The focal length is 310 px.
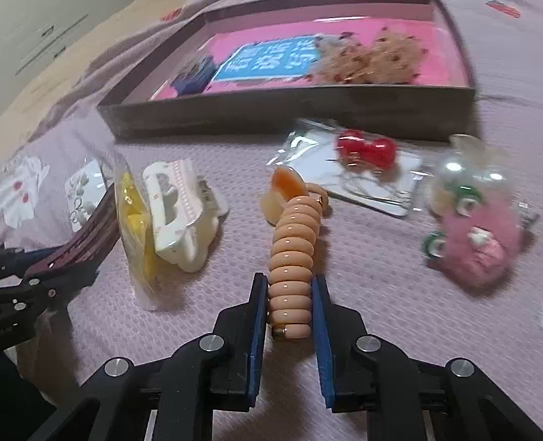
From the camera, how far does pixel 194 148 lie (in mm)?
220

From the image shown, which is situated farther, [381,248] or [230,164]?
[230,164]

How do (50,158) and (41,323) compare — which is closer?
(41,323)

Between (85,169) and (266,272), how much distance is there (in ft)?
0.663

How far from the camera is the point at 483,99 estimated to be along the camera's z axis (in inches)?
6.80

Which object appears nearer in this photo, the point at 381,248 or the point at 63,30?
the point at 381,248

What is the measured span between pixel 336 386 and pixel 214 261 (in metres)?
0.105

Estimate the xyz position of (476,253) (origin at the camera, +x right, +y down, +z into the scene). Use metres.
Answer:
(0.081, 0.014, 0.104)

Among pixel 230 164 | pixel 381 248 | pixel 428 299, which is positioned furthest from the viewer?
pixel 230 164

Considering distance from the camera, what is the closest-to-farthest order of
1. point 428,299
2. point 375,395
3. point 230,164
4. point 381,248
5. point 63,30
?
1. point 375,395
2. point 428,299
3. point 381,248
4. point 230,164
5. point 63,30

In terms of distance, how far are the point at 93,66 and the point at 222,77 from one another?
11.70 inches

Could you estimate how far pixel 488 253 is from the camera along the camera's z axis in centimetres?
10.1

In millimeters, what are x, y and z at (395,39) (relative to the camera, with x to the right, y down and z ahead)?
(89, -131, 184)

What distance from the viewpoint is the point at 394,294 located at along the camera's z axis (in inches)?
4.88

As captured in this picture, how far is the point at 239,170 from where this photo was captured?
0.194 meters

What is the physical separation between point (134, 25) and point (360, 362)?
97.6 centimetres

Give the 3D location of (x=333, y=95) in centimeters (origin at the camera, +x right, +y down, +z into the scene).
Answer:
(3.4, -7.1, 16.3)

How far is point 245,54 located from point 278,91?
6.23 inches

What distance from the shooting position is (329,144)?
17.0cm

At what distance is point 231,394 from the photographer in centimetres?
6.5

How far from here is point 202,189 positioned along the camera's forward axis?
6.59 inches

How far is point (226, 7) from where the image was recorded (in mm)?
339

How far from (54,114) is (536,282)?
58.3 centimetres
